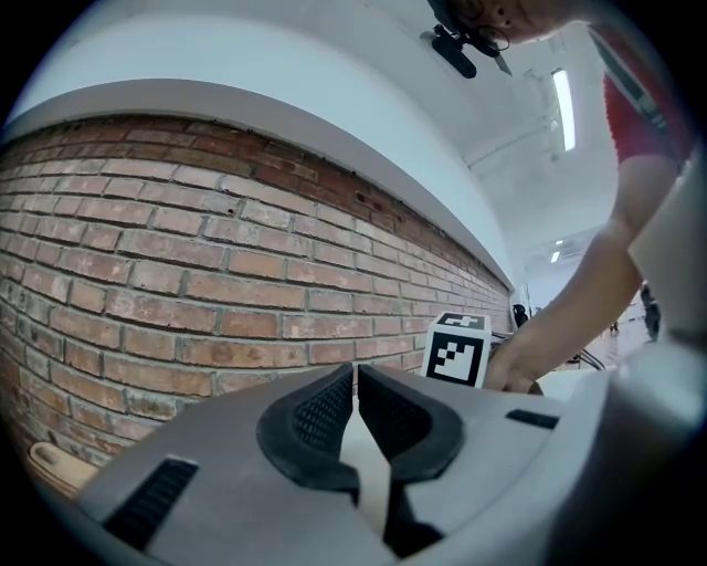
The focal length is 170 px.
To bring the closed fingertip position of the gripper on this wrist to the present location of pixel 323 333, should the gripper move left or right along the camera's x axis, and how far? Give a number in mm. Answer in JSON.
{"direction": "left", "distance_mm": 78}

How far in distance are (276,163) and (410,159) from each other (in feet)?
1.575

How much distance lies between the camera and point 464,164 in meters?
1.551

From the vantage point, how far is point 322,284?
39.4 cm

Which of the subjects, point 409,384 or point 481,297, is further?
point 481,297

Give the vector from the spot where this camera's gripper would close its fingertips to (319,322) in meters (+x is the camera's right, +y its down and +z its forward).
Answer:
(-0.085, 0.036, 0.261)

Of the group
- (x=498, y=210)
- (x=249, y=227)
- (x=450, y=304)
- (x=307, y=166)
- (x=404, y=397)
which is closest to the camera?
(x=404, y=397)

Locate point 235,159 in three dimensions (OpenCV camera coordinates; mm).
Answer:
(-301, -316, 315)

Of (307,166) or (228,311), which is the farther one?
(307,166)

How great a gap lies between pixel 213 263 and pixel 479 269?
1.693 m

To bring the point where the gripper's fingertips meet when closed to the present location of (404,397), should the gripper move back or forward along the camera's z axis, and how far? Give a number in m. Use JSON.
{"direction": "back", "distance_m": 0.046}

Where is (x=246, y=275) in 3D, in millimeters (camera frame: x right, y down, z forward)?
(-214, -15, 301)

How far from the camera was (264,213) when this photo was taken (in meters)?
0.343

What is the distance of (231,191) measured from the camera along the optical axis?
0.997ft

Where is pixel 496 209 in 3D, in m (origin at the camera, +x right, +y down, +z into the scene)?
(2.890, -1.493, 2.603)

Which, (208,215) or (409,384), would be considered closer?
(409,384)

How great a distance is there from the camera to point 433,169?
678mm

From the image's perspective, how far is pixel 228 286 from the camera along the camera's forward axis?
0.276m

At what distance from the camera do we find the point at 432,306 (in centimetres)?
66.3

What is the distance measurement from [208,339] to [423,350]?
25.40 inches

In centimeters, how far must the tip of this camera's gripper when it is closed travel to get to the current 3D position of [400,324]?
44.9

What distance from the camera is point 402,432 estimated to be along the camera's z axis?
0.205 feet

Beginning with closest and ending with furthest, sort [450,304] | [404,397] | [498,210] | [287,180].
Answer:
1. [404,397]
2. [287,180]
3. [450,304]
4. [498,210]

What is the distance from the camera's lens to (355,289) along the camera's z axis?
447 millimetres

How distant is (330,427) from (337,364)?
32.2 cm

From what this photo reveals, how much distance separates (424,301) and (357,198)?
0.465 m

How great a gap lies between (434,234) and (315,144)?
69.6 cm
